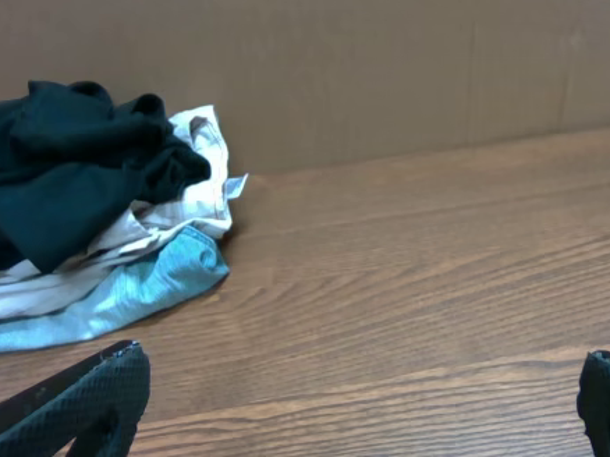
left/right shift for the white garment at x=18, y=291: 10 in left
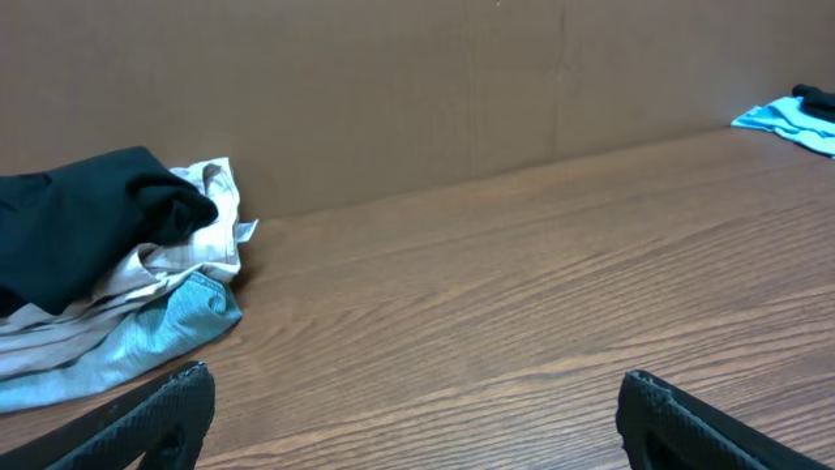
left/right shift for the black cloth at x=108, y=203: 9 in left
